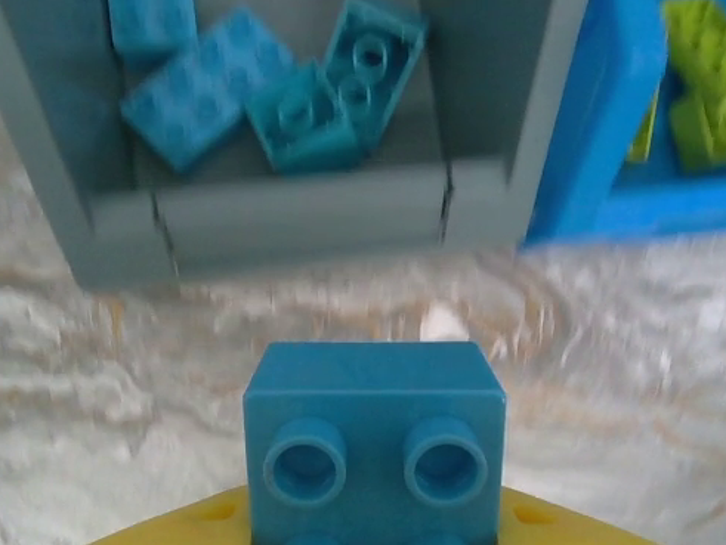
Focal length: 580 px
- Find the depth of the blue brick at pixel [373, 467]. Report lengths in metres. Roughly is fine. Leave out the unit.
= 0.07
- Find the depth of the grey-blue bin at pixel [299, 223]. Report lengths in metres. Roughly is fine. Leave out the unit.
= 0.19
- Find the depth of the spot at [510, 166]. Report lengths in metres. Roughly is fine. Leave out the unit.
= 0.19
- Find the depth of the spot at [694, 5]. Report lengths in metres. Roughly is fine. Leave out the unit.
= 0.26
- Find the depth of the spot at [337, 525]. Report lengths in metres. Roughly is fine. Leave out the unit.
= 0.07
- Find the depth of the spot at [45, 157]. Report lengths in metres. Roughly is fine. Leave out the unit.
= 0.15
